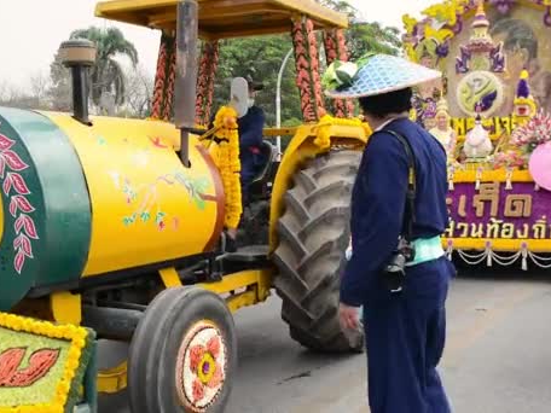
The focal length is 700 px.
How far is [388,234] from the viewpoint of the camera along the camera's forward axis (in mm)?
2667

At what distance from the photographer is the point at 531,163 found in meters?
8.55

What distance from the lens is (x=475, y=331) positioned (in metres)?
6.04

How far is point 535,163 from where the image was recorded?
27.9 feet

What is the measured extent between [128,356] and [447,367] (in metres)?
2.72

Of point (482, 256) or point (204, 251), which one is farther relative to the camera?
point (482, 256)

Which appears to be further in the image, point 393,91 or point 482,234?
point 482,234

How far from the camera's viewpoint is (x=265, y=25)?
17.7 ft

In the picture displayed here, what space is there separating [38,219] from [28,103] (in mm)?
41831

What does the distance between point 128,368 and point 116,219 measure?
717 millimetres

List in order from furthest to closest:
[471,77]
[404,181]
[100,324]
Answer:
[471,77]
[100,324]
[404,181]

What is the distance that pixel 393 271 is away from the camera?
2708 millimetres

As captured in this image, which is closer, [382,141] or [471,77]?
[382,141]

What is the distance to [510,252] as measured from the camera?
29.3ft

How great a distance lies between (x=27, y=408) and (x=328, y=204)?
2706 millimetres

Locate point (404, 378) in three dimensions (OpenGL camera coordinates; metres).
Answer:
(0.51, -0.69, -2.82)

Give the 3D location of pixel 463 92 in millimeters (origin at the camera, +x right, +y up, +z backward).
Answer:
(4306, 2621, -16250)

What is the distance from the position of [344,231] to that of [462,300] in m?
3.24

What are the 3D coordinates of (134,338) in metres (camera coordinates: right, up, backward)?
(-0.62, -0.59, -3.08)

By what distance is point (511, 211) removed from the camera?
8604mm

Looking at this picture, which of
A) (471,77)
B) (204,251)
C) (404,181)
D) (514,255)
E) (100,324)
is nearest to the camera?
(404,181)

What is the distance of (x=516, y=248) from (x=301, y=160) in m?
4.37

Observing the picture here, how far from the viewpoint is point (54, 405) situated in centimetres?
250
